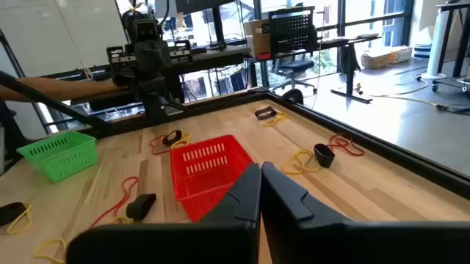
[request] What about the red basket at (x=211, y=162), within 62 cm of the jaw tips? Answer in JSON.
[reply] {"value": true}
